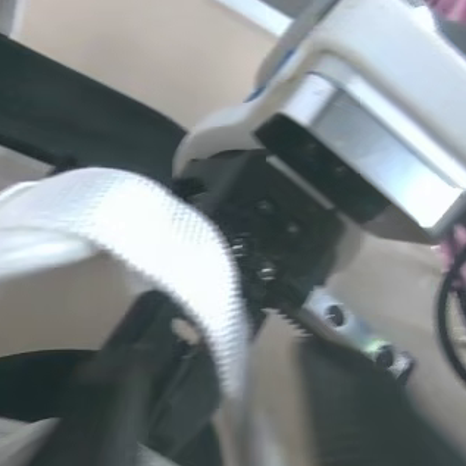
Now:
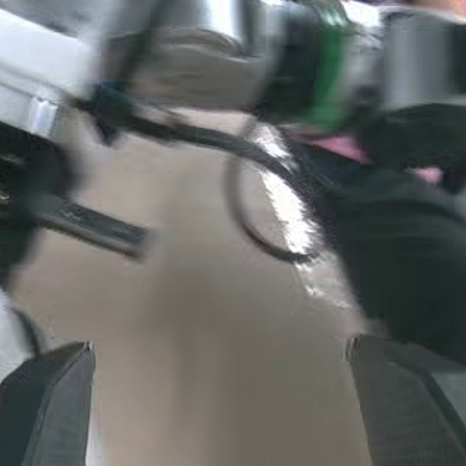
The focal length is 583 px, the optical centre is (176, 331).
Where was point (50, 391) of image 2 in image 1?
on the gripper
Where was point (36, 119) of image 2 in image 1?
[436, 214]
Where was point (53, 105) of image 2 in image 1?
[464, 196]
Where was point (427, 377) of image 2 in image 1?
on the gripper
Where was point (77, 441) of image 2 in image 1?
on the gripper
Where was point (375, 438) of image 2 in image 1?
on the gripper
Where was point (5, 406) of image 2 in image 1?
on the gripper
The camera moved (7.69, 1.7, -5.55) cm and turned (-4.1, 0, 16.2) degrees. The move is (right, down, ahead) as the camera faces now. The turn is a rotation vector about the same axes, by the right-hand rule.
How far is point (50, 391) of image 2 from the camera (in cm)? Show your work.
Match in image 1: it moves with the camera, so can't triangulate
Depth by eye ≈ 7.6 cm
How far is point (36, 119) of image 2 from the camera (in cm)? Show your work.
Match in image 1: (436, 214)
Lens distortion: small
Corrected for the turn = (436, 214) rotated by (4.1, 0, -16.2) degrees = (392, 100)
Shift in x = 392 - 36 = 356 px
Pixels from centre = 392 - 176 = 216 px
Depth = (focal length × move right - pixels from centre × move ahead) / shift = (583 × 7.69 - 216 × (-5.55)) / 356 = (4483.27 - (-1198.8)) / 356 = 5682.07 / 356 = 16.0 cm
